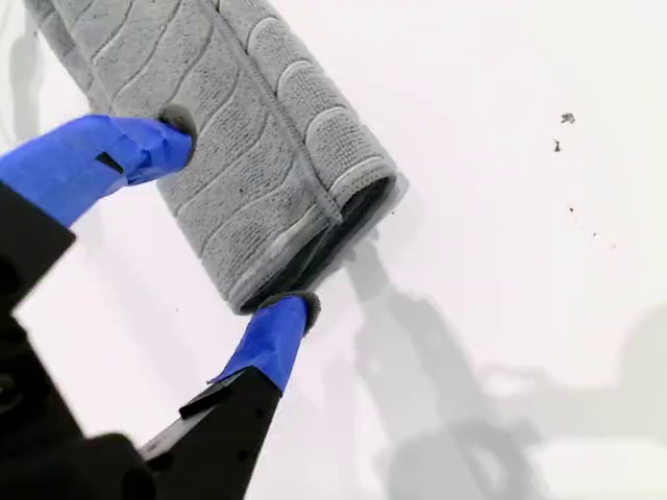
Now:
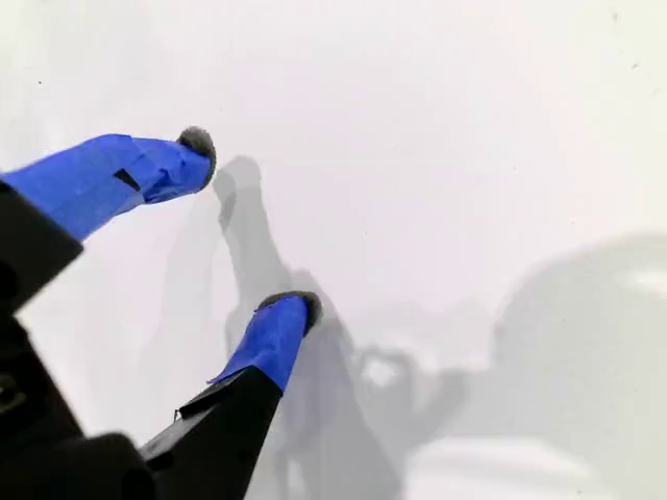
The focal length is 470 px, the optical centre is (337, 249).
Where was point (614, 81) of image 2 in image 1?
[561, 219]
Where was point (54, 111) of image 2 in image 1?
[157, 317]
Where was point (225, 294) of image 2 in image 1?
[329, 426]
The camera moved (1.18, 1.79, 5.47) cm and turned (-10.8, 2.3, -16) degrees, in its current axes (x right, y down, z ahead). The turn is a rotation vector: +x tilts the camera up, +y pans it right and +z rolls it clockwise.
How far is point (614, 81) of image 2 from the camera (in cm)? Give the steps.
Match in image 1: (561, 219)
Lens distortion: small
Corrected for the turn = (561, 219) rotated by (10.8, -2.3, 16) degrees = (554, 192)
Disparity in y = 192 − 81 = 111 px
Pixels from centre = 192 − 249 = -57 px
Depth = (focal length × move down − pixels from centre × move ahead) / disparity = (470 × 1.79 − (-57) × 5.47) / 111 = (841.3 − (-311.79)) / 111 = 1153.09 / 111 = 10.4 cm
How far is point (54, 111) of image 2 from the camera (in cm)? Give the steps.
Match in image 1: (157, 317)
Lens distortion: small
Corrected for the turn = (157, 317) rotated by (10.8, -2.3, 16) degrees = (135, 174)
Disparity in x = 135 − 54 = 81 px
Pixels from centre = 135 − 337 = -202 px
Depth = (focal length × move right − pixels from centre × move ahead) / disparity = (470 × 1.18 − (-202) × 5.47) / 81 = (554.6 − (-1104.94)) / 81 = 1659.54 / 81 = 20.5 cm
